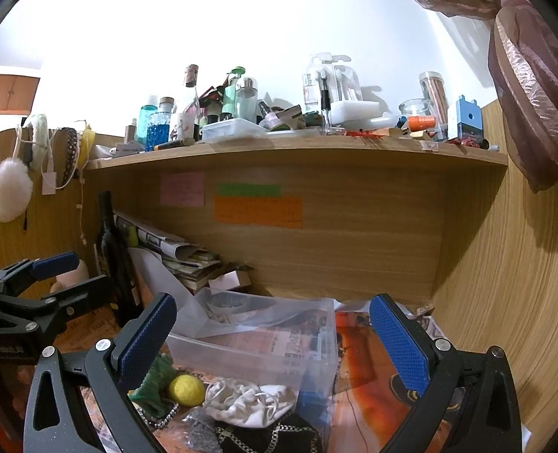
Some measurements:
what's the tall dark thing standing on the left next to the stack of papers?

a dark bottle

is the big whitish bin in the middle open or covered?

It's open, with no lid on it.

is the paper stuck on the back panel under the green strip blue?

No, the paper under the green strip is orange.

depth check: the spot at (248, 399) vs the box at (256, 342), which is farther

Farther: the box

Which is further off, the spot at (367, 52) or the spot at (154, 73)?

The spot at (154, 73) is further.

